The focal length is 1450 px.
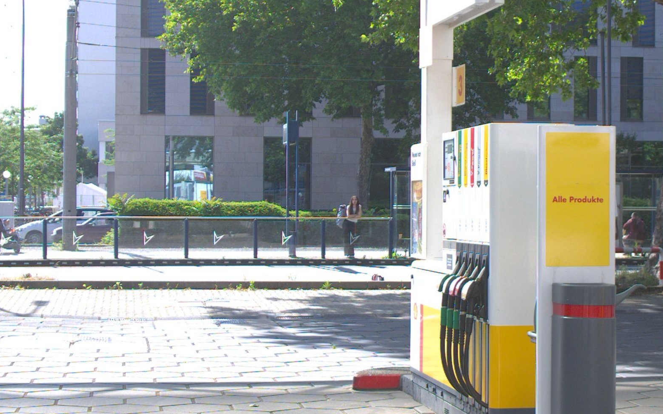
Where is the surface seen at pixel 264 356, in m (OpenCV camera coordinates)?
(-0.65, 1.45, 14.18)

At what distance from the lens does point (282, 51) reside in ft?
195

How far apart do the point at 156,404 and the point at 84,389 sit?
108 cm

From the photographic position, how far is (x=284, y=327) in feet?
59.4

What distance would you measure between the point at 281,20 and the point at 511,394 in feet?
162

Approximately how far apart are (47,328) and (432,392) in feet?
26.6

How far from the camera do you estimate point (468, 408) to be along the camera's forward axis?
9.43 m

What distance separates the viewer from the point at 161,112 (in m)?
73.6

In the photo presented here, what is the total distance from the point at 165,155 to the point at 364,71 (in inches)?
729

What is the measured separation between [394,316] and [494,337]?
37.1ft

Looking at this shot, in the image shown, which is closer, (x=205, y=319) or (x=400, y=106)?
(x=205, y=319)

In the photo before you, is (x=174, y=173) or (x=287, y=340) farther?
(x=174, y=173)

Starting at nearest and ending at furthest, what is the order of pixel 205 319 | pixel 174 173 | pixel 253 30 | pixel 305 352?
pixel 305 352 < pixel 205 319 < pixel 253 30 < pixel 174 173

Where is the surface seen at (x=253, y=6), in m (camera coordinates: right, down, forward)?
(-3.22, -8.26, 60.25)

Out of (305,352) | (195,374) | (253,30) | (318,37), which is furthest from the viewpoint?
(253,30)

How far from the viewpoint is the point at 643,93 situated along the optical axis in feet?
251

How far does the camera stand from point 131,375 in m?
12.6

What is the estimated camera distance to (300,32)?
5954 centimetres

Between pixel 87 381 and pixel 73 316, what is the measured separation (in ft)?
24.6

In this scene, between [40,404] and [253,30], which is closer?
[40,404]

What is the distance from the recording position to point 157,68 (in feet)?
242

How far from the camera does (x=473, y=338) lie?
8.87 metres

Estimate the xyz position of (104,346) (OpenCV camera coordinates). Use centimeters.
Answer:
(-233, 143, 1488)
